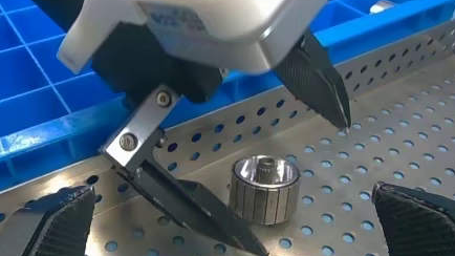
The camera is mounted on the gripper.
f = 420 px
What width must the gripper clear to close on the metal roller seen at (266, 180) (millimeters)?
The metal roller seen at (266, 180) is approximately 34 millimetres in width.
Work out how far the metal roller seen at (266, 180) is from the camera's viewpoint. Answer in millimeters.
The distance from the camera to the metal roller seen at (266, 180) is 213 millimetres.
